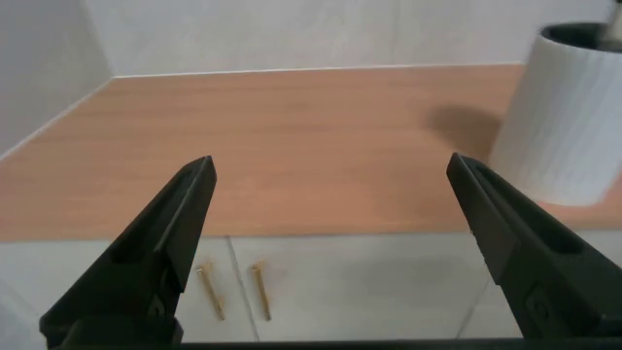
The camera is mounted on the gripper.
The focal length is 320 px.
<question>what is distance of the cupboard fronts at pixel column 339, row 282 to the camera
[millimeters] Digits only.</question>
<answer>507</answer>
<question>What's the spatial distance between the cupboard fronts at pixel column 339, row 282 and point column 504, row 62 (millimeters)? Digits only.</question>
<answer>787</answer>
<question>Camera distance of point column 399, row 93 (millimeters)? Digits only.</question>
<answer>732</answer>
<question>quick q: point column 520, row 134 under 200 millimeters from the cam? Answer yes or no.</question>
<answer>no</answer>
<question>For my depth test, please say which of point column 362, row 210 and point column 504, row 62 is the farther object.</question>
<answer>point column 504, row 62</answer>
